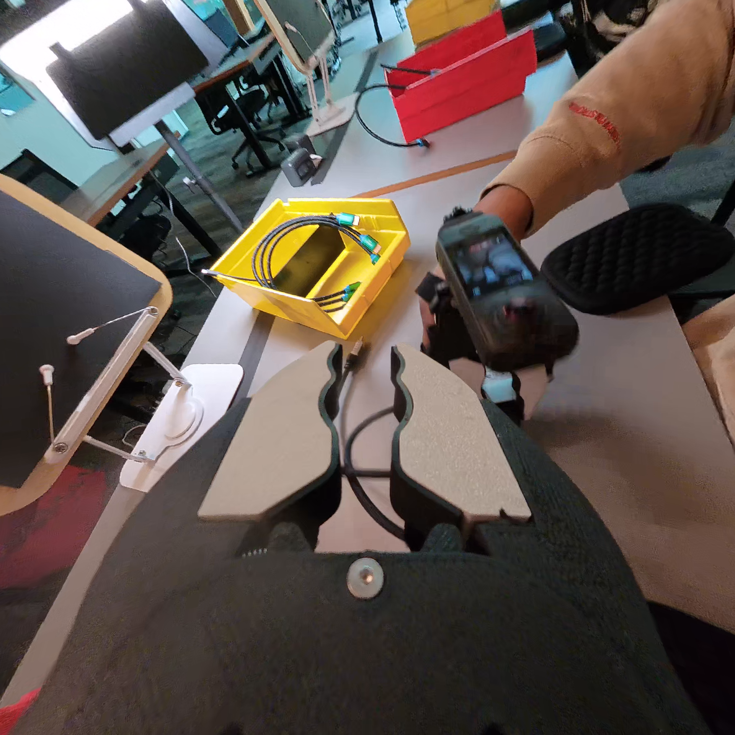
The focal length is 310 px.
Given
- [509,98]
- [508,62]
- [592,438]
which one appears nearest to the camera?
[592,438]

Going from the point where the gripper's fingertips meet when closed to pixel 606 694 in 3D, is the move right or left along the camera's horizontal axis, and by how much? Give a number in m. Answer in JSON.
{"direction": "right", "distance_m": 0.031}

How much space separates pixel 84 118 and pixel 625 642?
61.3 cm

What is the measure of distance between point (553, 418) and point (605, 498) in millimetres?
82

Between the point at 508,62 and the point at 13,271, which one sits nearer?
the point at 13,271

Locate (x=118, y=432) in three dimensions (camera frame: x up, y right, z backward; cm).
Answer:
(-36.1, -139.6, -172.6)

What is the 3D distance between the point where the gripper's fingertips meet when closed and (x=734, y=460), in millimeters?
339

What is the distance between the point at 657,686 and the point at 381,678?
0.126 ft

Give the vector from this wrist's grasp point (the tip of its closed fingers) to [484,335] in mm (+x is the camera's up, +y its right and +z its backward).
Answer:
(7, 58, -9)

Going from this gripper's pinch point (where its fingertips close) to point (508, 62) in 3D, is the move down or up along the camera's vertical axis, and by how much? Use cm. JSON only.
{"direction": "up", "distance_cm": 60.8}

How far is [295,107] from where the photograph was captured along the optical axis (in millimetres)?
3507

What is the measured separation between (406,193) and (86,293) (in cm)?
57.6

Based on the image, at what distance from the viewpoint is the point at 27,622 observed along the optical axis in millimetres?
1269

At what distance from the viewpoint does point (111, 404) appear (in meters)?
1.219

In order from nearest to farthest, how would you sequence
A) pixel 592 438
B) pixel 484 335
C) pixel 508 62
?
pixel 484 335 < pixel 592 438 < pixel 508 62

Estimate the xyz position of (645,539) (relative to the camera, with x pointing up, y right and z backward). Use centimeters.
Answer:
(-14.1, 22.7, -25.2)

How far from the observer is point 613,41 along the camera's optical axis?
0.664m

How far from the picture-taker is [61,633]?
1.286 feet

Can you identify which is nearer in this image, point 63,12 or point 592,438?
point 592,438

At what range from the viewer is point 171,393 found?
0.567 m

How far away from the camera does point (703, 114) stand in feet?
0.849

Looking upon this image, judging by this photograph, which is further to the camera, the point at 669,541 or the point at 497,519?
the point at 669,541

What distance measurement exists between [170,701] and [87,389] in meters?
0.444

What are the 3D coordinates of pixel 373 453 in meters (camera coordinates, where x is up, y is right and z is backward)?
(-0.105, 0.007, -0.375)

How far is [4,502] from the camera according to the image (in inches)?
11.91

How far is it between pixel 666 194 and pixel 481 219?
1699mm

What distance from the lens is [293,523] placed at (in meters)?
0.068
